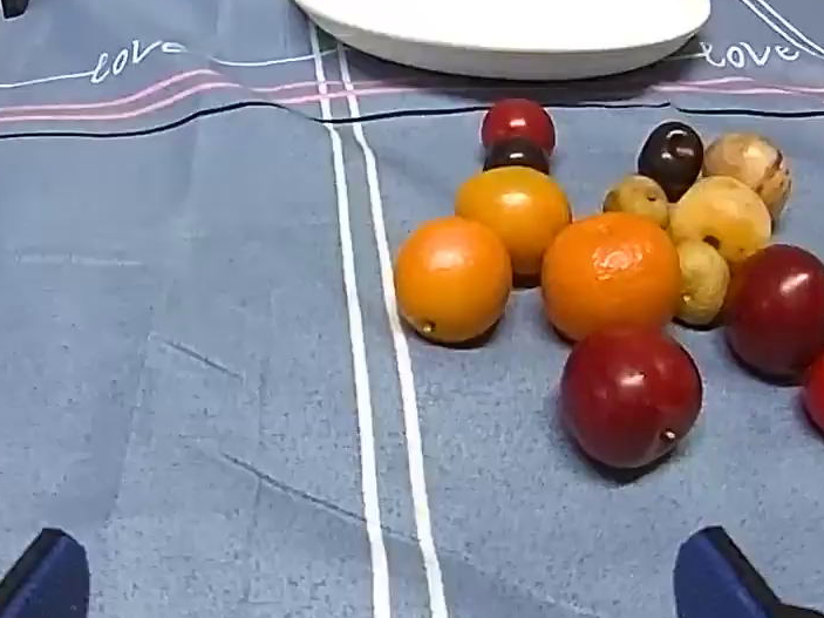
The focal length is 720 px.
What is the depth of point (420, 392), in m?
0.214
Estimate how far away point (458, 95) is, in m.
0.341
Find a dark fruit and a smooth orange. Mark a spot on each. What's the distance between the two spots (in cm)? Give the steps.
Dark fruit: pixel (630, 384), depth ≈ 17.8 cm
Smooth orange: pixel (611, 267), depth ≈ 20.6 cm
Gap across the image ≈ 3.2 cm
Depth gap = 20.6 − 17.8 = 2.8 cm
Distance = √(gap across the image² + depth gap²) = √(3.2² + 2.8²) = 4.3 cm
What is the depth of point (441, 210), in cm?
28.1
